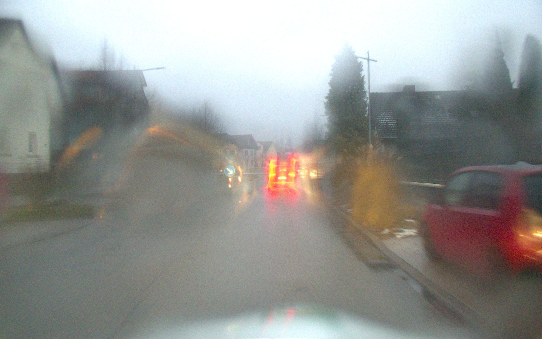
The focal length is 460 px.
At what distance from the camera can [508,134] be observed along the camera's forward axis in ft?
41.4

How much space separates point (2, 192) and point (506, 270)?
27453mm

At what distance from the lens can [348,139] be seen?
37.1 metres

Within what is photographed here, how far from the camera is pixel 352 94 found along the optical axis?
37.4 metres

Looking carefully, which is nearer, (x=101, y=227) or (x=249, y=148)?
(x=101, y=227)

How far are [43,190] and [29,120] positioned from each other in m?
16.6

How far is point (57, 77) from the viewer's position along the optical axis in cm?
4807

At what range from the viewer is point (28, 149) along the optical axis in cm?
2876

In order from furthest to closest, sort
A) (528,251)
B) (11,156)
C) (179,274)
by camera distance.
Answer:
1. (11,156)
2. (179,274)
3. (528,251)

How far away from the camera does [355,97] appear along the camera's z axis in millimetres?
37513

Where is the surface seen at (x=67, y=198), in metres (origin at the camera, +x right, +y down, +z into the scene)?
(-8.42, 1.22, 18.42)

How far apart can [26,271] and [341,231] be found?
21.9 feet

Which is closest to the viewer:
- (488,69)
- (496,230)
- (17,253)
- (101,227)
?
(496,230)

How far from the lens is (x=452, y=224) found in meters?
6.31

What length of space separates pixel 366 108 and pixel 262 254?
3239 centimetres

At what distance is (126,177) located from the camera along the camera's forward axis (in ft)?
151

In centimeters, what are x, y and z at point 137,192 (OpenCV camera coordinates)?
(-812, 142, 2675)

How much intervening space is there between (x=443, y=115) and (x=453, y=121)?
118 cm

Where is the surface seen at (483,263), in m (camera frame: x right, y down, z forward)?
(2.46, 1.08, 5.37)

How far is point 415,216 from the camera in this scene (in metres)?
11.0

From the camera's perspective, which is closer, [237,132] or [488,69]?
[237,132]

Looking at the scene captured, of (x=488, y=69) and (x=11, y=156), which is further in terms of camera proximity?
(x=488, y=69)

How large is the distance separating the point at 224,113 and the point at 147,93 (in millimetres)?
5028
